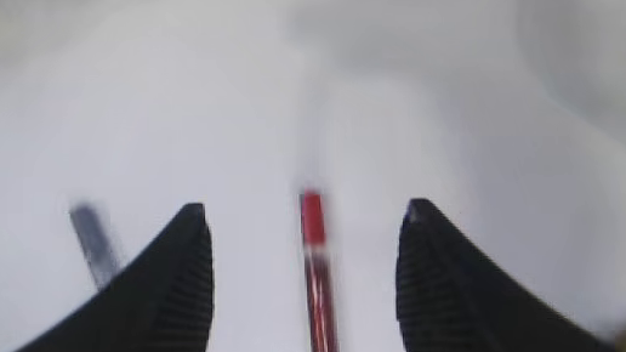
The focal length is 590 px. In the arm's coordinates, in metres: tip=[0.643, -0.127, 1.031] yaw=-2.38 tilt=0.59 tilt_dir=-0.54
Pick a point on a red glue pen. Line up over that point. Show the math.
Red glue pen: pixel (320, 311)
Where the gripper would land: (362, 190)
Error right in the picture ~ -0.024 m
Error up in the picture ~ -0.067 m
Picture right, in the arm's axes = (cos(yaw), sin(yaw)) = (cos(-2.38), sin(-2.38)) = (-0.724, -0.690)
Picture up, in the arm's axes = (-sin(yaw), cos(yaw)) = (0.690, -0.724)
Move = error right * picture right + error up * picture up = -0.024 * (-0.724, -0.690) + (-0.067) * (0.690, -0.724) = (-0.029, 0.065) m
Target = tip + move = (0.643, -0.127) + (-0.029, 0.065) = (0.614, -0.062) m
Distance to move = sqrt((-0.029)**2 + 0.065**2) = 0.071 m
Lined up to begin with (within 0.02 m)? 0.071 >= 0.02, so no
